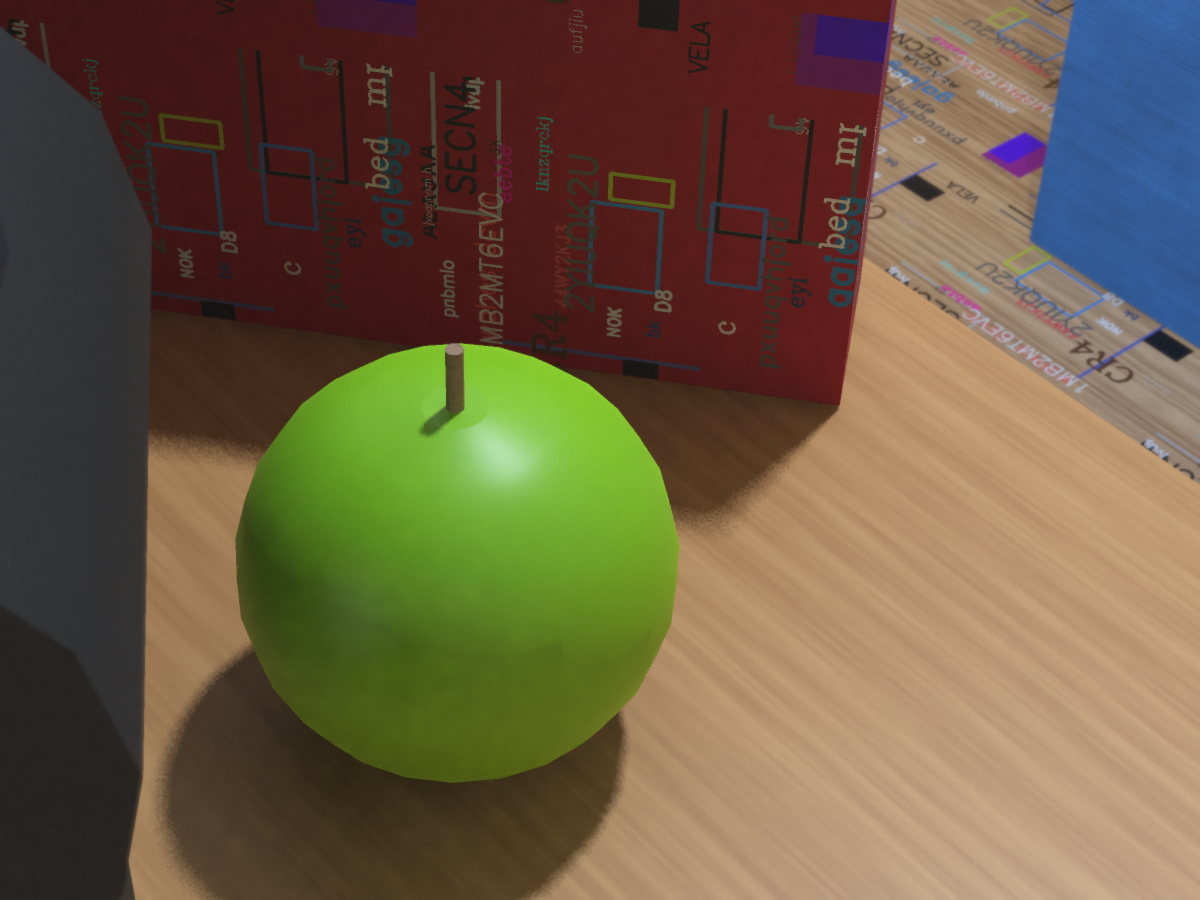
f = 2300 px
Input: How far into the scene is pixel (1175, 612), counting from the camera?
(A) 79.9 cm
(B) 36.8 cm
(C) 25.0 cm
(D) 54.2 cm
Output: (B) 36.8 cm
Input: In the actual world, pixel (65, 446) is how far from pixel (1139, 113)?
(A) 83.8 cm
(B) 773.1 cm
(C) 175.7 cm
(D) 368.6 cm
Output: (C) 175.7 cm
Input: Going by depth from the camera, is pixel (648, 86) the nearer one relative to pixel (65, 446)?
(A) No
(B) Yes
Output: (A) No
Input: Estimate depth: pixel (311, 670).
(A) 30.9 cm
(B) 43.5 cm
(C) 61.2 cm
Output: (A) 30.9 cm
Input: how far is it pixel (648, 86) to pixel (311, 670)
(A) 11.5 cm
(B) 24.8 cm
(C) 53.5 cm
(D) 5.3 cm
Output: (A) 11.5 cm
Input: Estimate how far pixel (1107, 260) lies from pixel (685, 102) in the physical scene.
(A) 33.7 cm
(B) 353.6 cm
(C) 73.8 cm
(D) 161.5 cm
Output: (D) 161.5 cm
Input: What's the distance from my viewpoint to pixel (685, 102)?
(A) 36.7 cm
(B) 19.8 cm
Output: (A) 36.7 cm
